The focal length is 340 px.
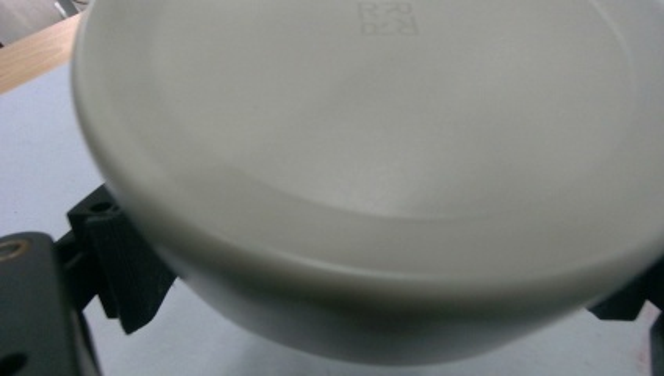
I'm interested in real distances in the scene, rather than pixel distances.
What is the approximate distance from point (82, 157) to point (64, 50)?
0.452 ft

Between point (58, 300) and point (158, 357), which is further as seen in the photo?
point (158, 357)

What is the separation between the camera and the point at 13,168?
0.21 m

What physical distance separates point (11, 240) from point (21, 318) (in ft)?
0.09

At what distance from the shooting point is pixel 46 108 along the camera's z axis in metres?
0.23

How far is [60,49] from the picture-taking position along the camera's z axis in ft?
0.93

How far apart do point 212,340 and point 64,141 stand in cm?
16.6

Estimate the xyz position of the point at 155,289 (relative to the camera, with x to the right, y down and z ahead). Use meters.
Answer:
(-0.042, 0.024, 0.081)

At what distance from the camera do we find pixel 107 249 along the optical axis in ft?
0.23

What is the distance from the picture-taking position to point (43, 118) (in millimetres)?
228

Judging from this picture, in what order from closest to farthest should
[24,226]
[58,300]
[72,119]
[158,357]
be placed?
[58,300] < [158,357] < [24,226] < [72,119]

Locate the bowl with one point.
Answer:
(368, 171)

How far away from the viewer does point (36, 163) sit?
0.681 feet

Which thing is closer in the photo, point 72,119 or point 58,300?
point 58,300

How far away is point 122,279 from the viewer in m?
0.07

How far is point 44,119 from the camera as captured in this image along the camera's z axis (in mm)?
227

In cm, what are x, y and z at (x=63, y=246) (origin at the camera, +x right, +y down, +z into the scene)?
(-5.8, 1.3, 7.2)

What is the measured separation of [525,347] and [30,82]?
355mm
